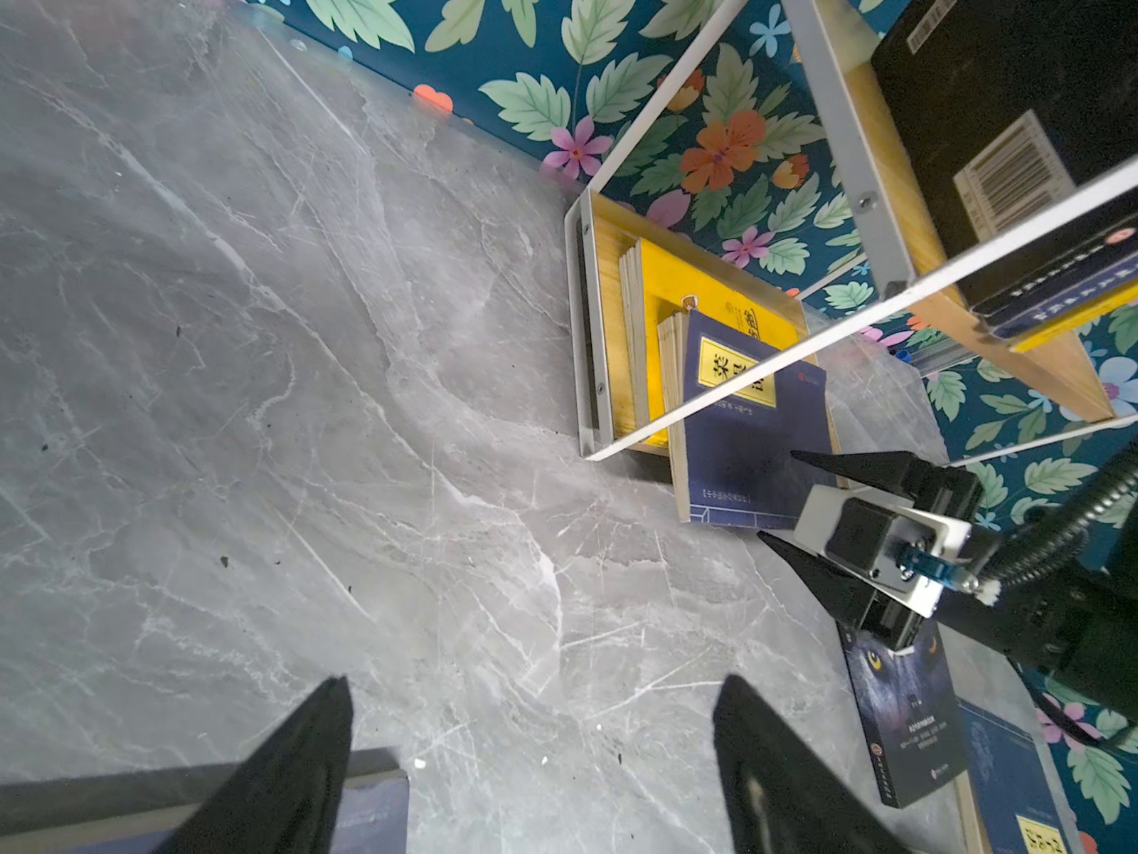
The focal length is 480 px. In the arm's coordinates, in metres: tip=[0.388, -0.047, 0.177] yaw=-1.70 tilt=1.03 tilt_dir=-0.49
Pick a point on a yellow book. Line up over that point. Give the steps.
Yellow book: at (665, 296)
Spot straight below the gripper: (349, 700)
Error right in the image: about 0.167 m
Error up in the image: about 0.245 m
Image right, in the arm's axes = (cos(yaw), sin(yaw)) = (cos(-1.70), sin(-1.70)) = (-0.129, -0.992)
Image up, in the arm's axes = (-sin(yaw), cos(yaw)) = (0.992, -0.129)
Move = error right * image right + error up * image up = 0.167 * (-0.129, -0.992) + 0.245 * (0.992, -0.129) = (0.221, -0.197) m
New position = tip + move = (0.388, -0.047) + (0.221, -0.197) = (0.609, -0.244) m
Distance to move = sqrt(0.221^2 + (-0.197)^2) = 0.296 m
Lined up before the move (within 0.02 m)? 0.296 >= 0.02, so no
